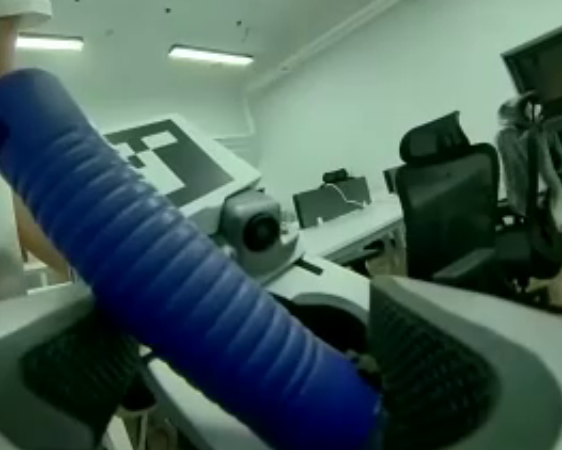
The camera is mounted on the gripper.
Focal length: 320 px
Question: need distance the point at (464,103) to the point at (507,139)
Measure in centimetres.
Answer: 146

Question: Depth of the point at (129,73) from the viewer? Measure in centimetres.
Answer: 398

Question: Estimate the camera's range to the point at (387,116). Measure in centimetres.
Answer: 395

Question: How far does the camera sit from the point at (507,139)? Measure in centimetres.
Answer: 211

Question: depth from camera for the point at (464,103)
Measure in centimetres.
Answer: 328

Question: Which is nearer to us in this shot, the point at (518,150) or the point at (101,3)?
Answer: point at (518,150)

